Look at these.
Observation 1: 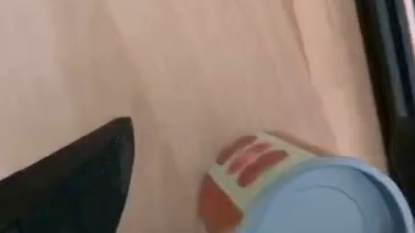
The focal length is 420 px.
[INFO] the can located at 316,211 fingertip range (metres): 0.056
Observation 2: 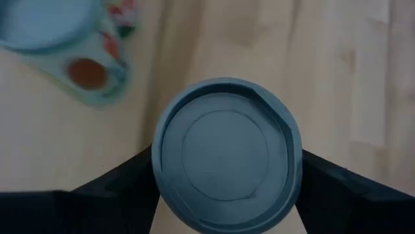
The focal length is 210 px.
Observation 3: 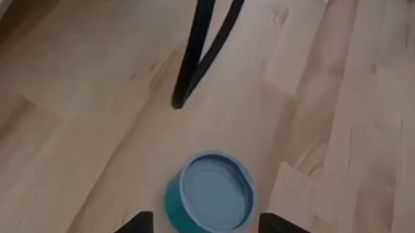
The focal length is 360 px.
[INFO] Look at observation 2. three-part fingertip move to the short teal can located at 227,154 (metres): 0.002 to the left; 0.010 up; 0.016 back
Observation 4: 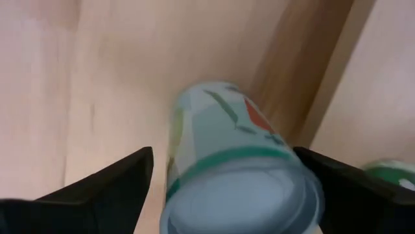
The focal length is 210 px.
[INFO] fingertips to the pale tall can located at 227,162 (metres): 0.033
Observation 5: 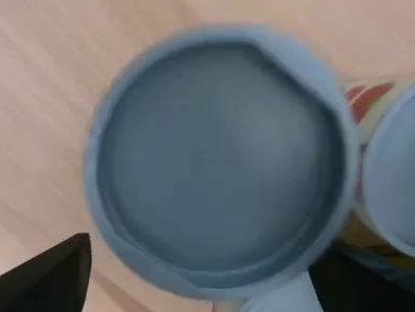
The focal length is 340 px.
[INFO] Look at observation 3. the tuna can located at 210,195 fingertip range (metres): 0.163
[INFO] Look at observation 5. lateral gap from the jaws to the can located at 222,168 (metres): 0.003 to the right
